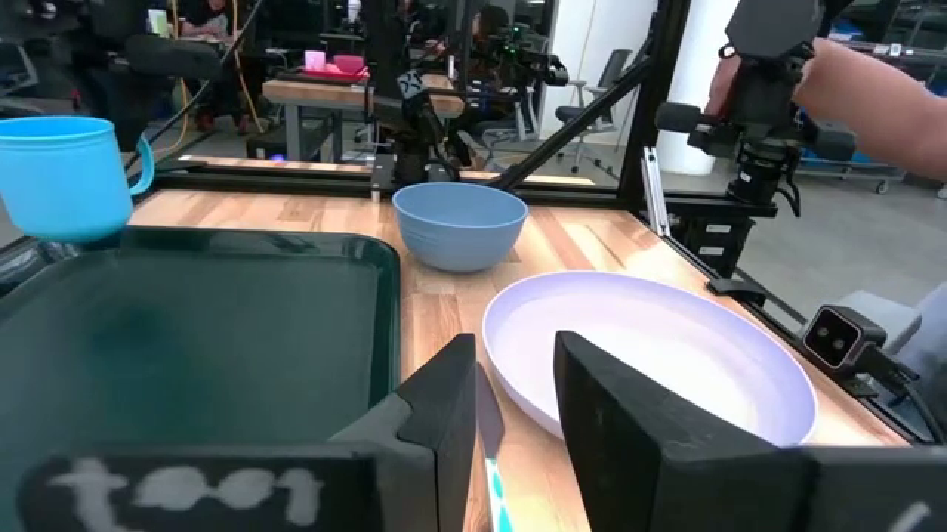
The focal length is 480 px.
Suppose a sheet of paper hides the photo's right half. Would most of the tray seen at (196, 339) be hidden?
no
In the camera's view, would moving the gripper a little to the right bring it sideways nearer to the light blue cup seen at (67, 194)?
no
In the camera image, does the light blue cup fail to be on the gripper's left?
no
